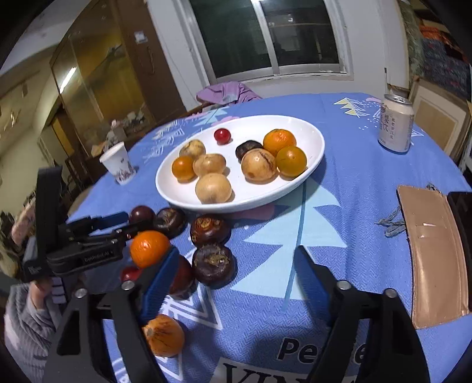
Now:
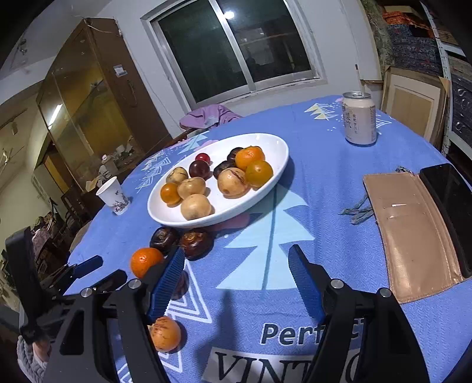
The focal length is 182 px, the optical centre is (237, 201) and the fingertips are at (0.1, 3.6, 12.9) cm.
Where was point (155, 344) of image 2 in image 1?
[153, 350]
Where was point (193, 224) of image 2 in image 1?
[208, 209]
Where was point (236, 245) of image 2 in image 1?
[258, 241]
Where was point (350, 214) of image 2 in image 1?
[384, 225]
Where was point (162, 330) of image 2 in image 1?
[164, 336]
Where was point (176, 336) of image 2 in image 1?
[180, 343]
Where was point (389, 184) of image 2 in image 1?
[421, 200]
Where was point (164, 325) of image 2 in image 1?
[166, 330]
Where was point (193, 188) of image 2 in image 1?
[212, 166]
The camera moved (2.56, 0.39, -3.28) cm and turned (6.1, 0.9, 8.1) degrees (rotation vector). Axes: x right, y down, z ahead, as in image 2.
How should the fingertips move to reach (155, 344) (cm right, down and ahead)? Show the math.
In image 1: (153, 350)
Lens distortion: too large to triangulate
Estimated depth ≈ 11.1 cm
Right of the camera ≈ -7.2 cm
Down from the camera ≈ 12.6 cm
Offset = (right, down, depth) - fingertips = (-7.2, 12.6, 11.1) - (0.1, 3.6, 12.9) = (-7.3, 9.0, -1.8) cm
Would closing now pinch that exact spot? no
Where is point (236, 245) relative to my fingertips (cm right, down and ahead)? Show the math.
In image 1: (258, 241)
Lens distortion: small
Corrected for the turn = (258, 241) rotated by (-6.1, -0.9, -8.1) degrees = (263, 258)
Shift in x = 263 - 236 = 27 px
Pixels from centre = 263 - 237 = 26 px
Depth = (focal length · move right - pixels from centre · move ahead) / shift = (182 · 2.56 - 26 · (-3.28)) / 27 = (465.92 - (-85.28)) / 27 = 551.2 / 27 = 20.4 cm
Right of the camera ≈ 0.0 cm
Down from the camera ≈ 5.1 cm
Offset = (right, down, depth) - fingertips = (0.0, 5.1, 20.4) - (0.1, 3.6, 12.9) = (-0.1, 1.5, 7.5) cm
Would closing now pinch that exact spot? no
